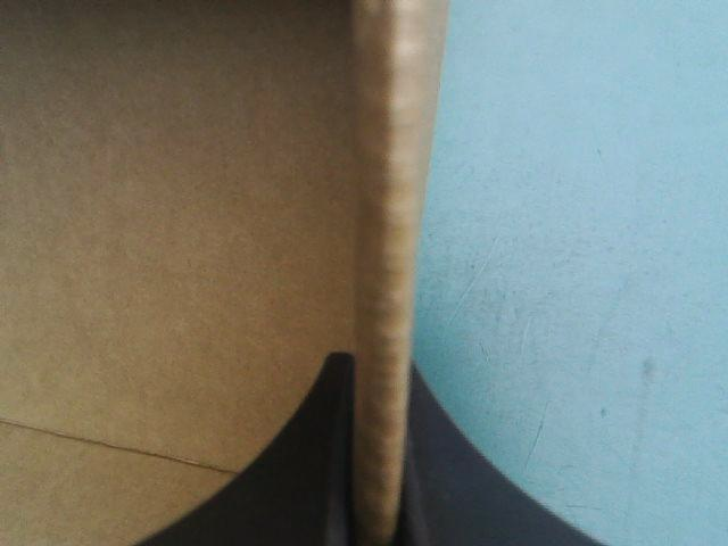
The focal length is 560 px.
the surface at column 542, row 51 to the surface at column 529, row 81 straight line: 3 cm.
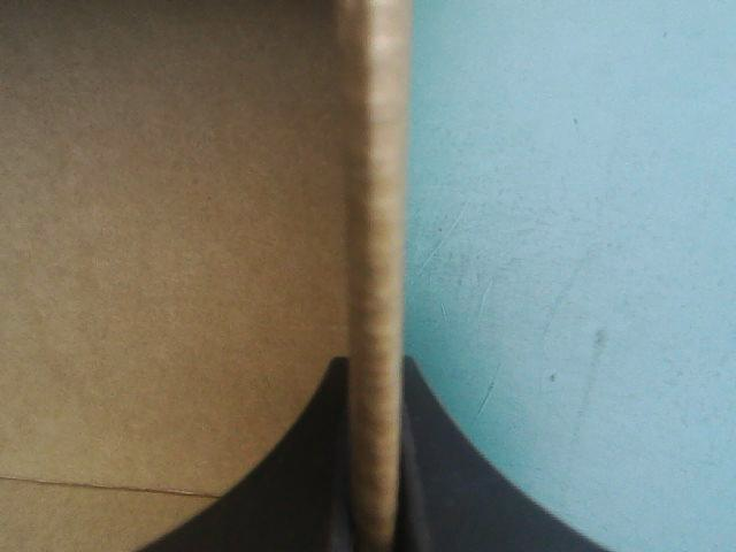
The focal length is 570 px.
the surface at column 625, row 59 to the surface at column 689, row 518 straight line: 29 cm.
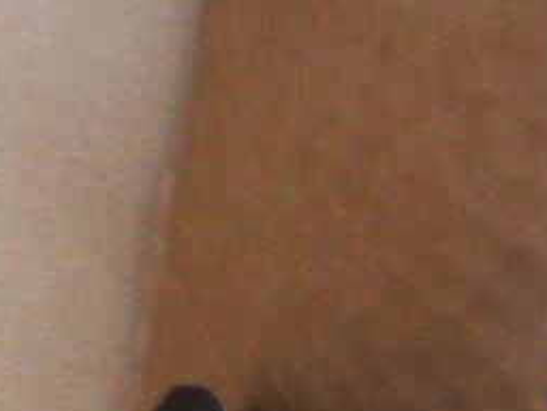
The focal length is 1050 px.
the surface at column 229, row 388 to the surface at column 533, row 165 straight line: 7 cm.
